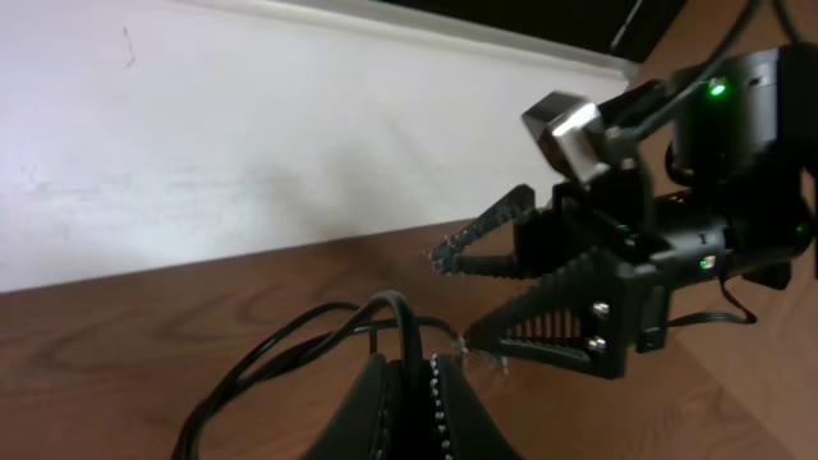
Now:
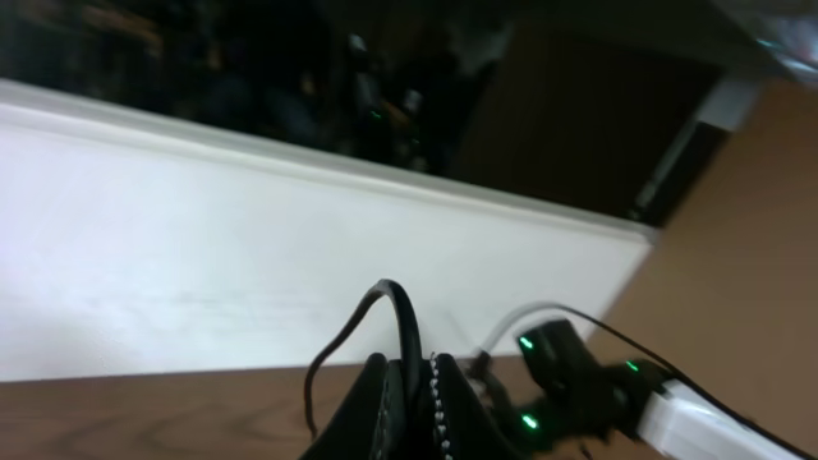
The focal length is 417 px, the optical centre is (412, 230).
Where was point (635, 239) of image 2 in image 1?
[613, 76]
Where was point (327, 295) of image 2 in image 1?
[249, 169]
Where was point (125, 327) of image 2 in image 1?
out of view
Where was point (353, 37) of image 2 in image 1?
out of view
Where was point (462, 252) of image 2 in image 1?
[413, 102]
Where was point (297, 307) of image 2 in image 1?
[211, 187]
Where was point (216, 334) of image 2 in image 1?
[112, 230]
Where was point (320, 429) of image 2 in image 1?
[266, 322]
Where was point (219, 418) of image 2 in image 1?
[139, 325]
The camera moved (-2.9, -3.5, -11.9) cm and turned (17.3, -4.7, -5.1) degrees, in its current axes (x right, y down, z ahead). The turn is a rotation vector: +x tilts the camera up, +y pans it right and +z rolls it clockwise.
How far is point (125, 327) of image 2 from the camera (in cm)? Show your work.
Same point in image 1: out of view, so can't triangulate
Depth: about 55.3 cm
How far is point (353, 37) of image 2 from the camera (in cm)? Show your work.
Same point in image 1: out of view, so can't triangulate
Depth: about 61.1 cm
